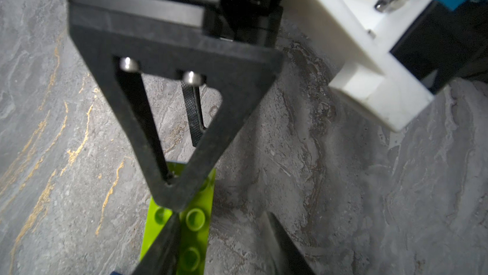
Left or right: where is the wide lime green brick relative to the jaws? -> left
